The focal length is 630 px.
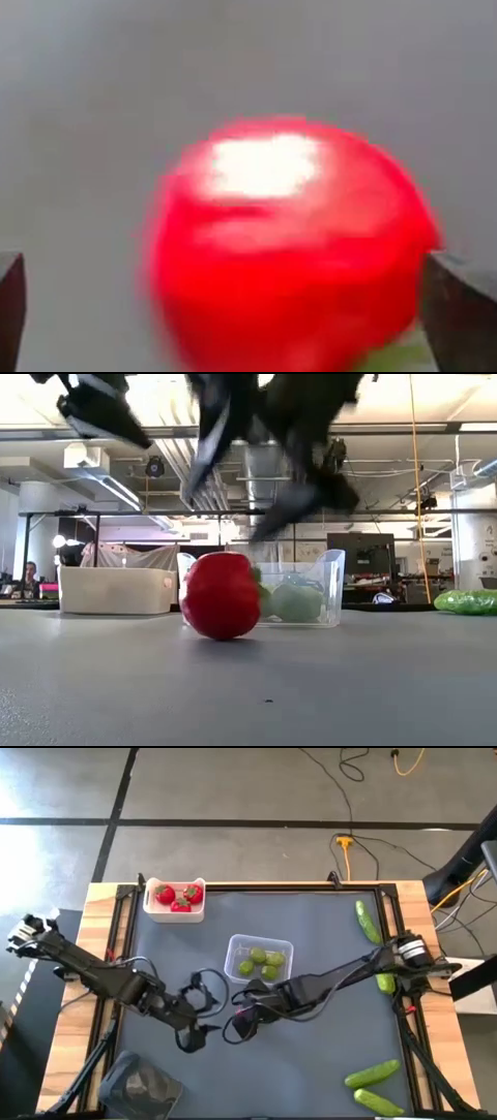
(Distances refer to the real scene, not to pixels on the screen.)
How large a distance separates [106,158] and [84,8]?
0.05 meters

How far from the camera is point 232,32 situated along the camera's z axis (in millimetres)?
196

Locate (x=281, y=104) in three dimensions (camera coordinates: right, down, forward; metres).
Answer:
(0.009, -0.024, 0.190)

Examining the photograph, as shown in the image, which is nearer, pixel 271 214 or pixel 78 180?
pixel 271 214

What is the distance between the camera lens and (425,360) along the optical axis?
0.17 m

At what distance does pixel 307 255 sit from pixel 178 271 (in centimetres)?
2.8

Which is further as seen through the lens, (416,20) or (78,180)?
(78,180)

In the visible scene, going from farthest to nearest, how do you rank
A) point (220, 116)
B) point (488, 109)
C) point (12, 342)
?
point (220, 116), point (488, 109), point (12, 342)

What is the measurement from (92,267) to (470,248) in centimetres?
11.4

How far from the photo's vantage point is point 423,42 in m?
0.18

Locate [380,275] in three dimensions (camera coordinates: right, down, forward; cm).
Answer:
(2.6, 1.8, 13.0)

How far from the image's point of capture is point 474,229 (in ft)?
0.57

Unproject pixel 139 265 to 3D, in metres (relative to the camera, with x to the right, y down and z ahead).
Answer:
(-0.035, 0.025, 0.200)

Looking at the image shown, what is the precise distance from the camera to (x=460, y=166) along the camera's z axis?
0.18 meters

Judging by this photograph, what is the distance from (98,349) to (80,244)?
35 millimetres

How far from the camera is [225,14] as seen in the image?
0.20m

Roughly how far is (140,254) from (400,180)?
3.56 inches

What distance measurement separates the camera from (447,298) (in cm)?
10.2

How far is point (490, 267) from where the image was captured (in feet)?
0.57

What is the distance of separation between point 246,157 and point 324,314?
39 millimetres

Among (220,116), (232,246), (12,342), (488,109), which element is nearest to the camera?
(12,342)

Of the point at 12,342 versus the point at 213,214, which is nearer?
the point at 12,342

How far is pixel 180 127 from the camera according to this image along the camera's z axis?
0.653ft
